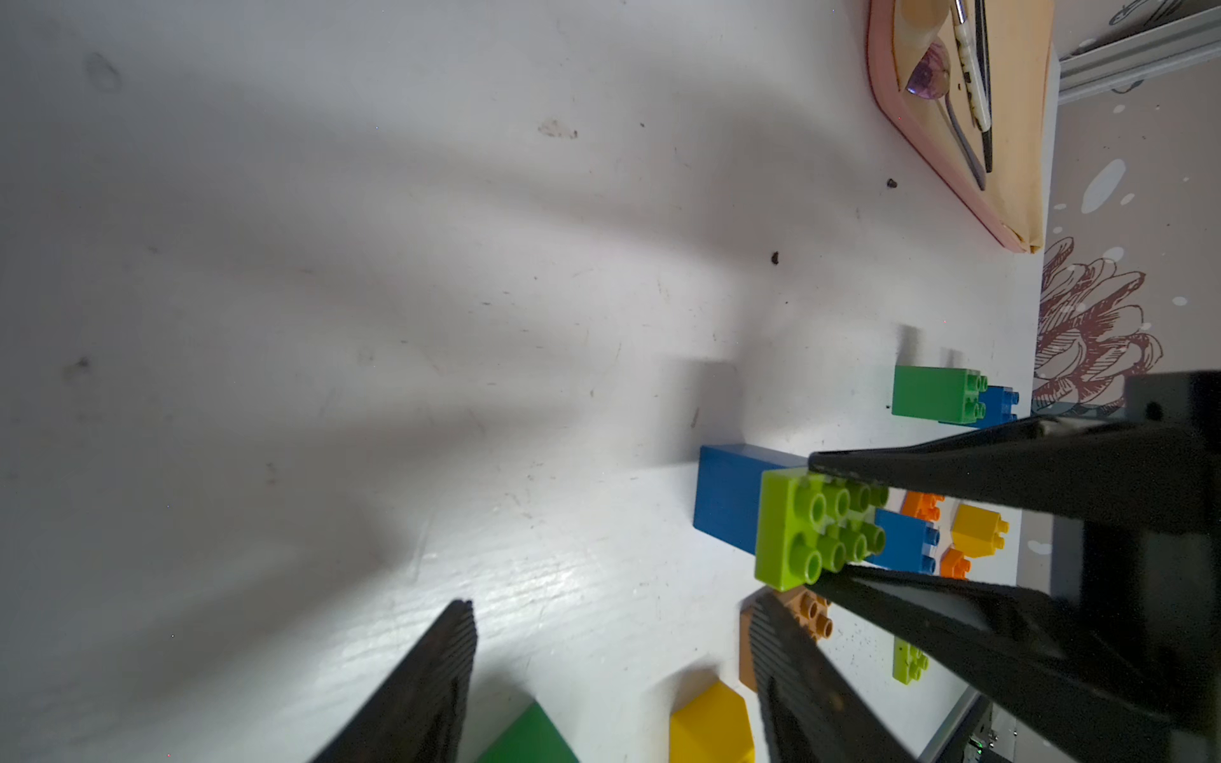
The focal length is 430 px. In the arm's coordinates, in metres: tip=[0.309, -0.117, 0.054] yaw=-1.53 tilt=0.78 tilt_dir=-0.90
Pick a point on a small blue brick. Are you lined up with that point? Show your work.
Small blue brick: pixel (731, 465)
Going straight down, the gripper lands at: (522, 549)
Error right in the picture ≈ 0.079 m
Error up in the picture ≈ 0.015 m
Picture right, in the arm's axes = (cos(yaw), sin(yaw)) = (cos(-1.53), sin(-1.53)) = (0.041, -0.999)
Picture up, in the arm's axes = (-sin(yaw), cos(yaw)) = (0.999, 0.041)
Move = error right × picture right + error up × picture up = 0.079 × (0.041, -0.999) + 0.015 × (0.999, 0.041) = (0.018, -0.078) m
Goal = tip + move = (0.309, -0.117) + (0.018, -0.078) = (0.327, -0.195) m
Length of the move = √(0.018² + (-0.078)²) = 0.080 m
Lined up (within 0.02 m)? 0.080 ≥ 0.02, so no
